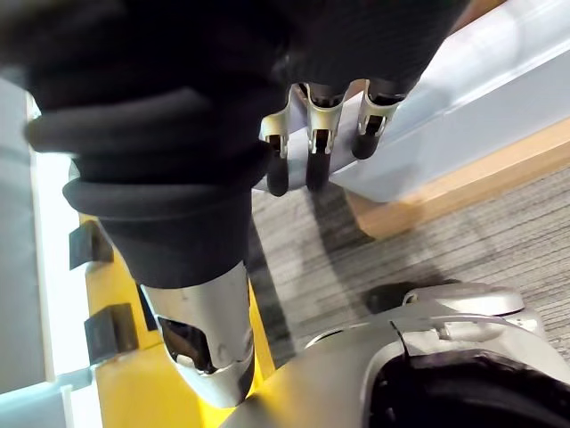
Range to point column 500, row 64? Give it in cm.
Around 15.2 cm
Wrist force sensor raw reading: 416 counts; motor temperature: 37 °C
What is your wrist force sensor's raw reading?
416 counts
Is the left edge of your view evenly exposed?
No, part of it is very bright and washed out
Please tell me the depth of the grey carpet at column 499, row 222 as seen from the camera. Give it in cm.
Around 52.9 cm
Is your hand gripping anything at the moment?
No, your hand doesn't appear to be holding anything.
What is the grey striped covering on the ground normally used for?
Covering a floor to walk on
